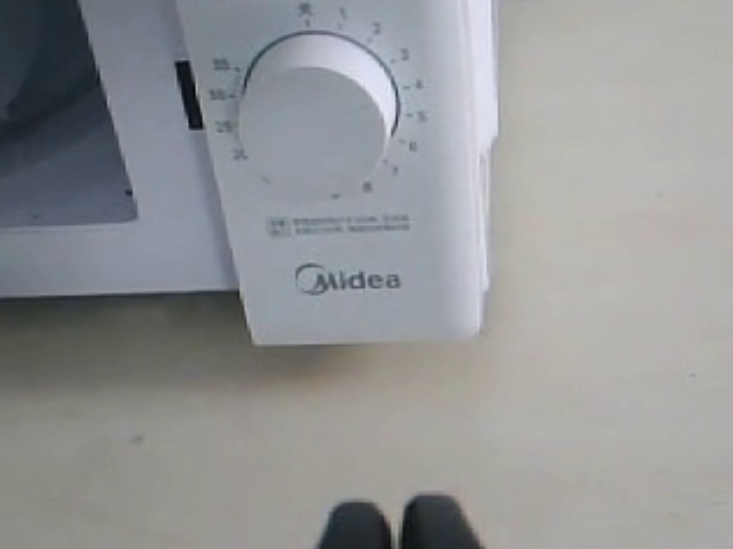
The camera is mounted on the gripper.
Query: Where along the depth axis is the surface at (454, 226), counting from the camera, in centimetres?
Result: 35.7 cm
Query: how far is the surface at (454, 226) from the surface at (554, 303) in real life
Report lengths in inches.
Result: 3.4 in
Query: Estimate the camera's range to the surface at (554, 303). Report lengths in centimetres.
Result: 42.8 cm
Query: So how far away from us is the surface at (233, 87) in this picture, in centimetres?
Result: 33.6 cm
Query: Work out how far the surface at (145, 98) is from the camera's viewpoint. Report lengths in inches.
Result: 14.2 in
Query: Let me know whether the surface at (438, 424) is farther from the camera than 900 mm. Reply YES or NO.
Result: NO
